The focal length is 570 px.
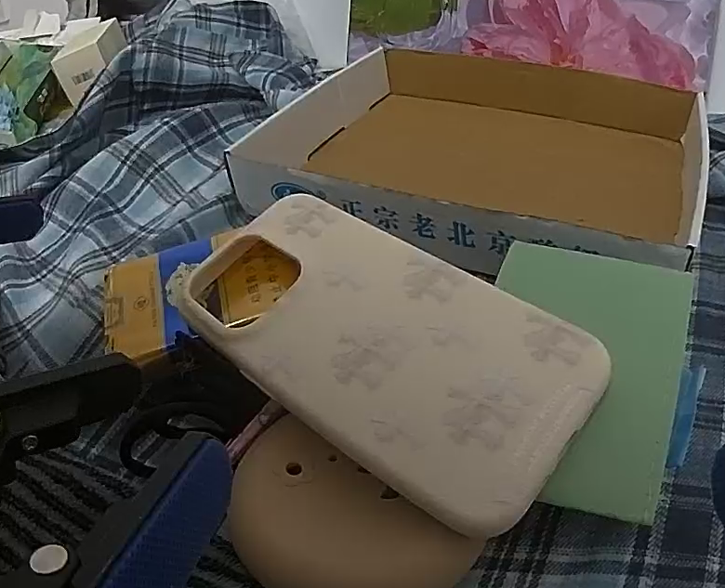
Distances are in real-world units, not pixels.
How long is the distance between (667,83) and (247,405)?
1.092ft

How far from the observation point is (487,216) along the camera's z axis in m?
0.232

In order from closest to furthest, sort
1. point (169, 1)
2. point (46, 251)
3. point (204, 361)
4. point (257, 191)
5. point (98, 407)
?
1. point (98, 407)
2. point (204, 361)
3. point (257, 191)
4. point (46, 251)
5. point (169, 1)

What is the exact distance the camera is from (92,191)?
36.6 cm

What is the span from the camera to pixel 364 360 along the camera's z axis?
0.172 meters

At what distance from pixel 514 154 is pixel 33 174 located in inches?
13.44

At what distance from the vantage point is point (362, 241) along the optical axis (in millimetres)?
204

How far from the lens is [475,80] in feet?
1.249

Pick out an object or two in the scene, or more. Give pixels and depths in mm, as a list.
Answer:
- flat green sponge [640,365]: 159 mm

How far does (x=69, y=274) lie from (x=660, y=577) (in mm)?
315

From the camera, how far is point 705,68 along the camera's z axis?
1.016 feet

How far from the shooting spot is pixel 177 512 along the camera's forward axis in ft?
0.295

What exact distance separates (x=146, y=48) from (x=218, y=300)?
324 millimetres

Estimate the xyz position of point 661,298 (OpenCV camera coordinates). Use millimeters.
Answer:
(99, 2, 172)

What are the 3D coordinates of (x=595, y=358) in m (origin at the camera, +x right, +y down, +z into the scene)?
(0.067, 0.019, 0.155)

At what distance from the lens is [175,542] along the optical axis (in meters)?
0.088

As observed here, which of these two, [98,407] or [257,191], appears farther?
[257,191]

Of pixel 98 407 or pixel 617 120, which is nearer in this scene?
pixel 98 407
